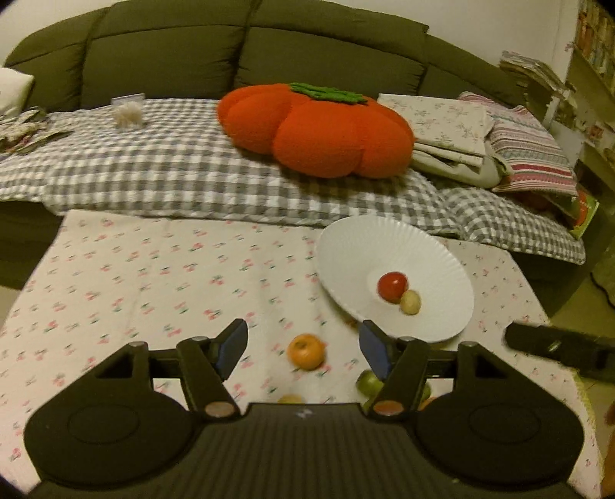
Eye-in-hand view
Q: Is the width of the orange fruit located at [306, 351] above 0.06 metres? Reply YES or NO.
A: NO
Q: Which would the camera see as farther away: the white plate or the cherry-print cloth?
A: Looks like the white plate.
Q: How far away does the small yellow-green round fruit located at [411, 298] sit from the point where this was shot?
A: Around 0.318 metres.
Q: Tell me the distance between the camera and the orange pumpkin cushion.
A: It's 0.376 metres away.
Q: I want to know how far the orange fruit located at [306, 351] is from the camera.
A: 0.253 metres, roughly.
